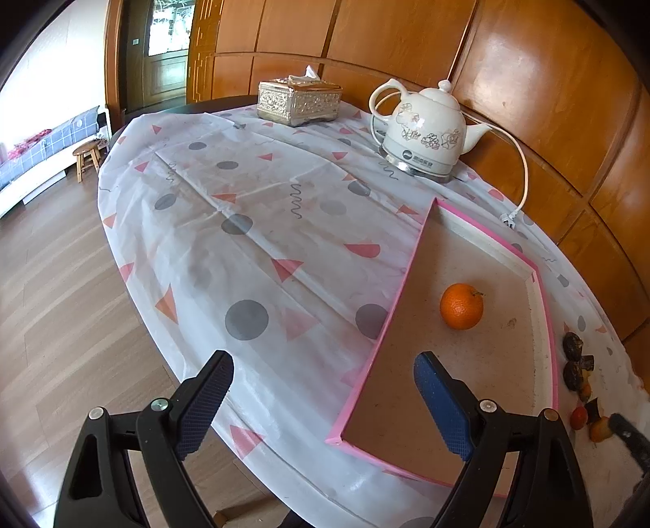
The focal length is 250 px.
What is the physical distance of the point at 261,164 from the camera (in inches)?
12.63

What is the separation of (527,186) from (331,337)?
1.413 feet

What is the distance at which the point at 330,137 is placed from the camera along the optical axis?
0.429 metres

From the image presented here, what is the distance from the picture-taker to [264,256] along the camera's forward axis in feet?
0.684

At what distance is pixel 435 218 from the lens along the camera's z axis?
302 mm

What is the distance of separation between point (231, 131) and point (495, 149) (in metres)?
0.551

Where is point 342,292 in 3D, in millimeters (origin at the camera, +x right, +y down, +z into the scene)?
(16, 8, 201)

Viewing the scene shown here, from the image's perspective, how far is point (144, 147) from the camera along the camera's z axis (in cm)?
31.7

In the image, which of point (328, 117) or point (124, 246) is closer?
point (124, 246)

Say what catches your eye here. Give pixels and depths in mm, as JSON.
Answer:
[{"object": "gold tissue box", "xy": [300, 102], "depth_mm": 422}, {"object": "white kettle", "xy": [425, 136], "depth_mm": 350}]

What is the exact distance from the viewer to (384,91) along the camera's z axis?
45.5cm

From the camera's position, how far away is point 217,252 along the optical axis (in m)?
0.201

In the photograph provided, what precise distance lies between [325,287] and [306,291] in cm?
1.7

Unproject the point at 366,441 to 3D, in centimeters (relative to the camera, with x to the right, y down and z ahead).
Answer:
(2.7, 9.8, 13.0)

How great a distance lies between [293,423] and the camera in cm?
13.9

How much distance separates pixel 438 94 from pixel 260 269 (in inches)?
17.08

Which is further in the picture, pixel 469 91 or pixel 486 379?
pixel 469 91

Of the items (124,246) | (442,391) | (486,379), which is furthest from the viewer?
(124,246)
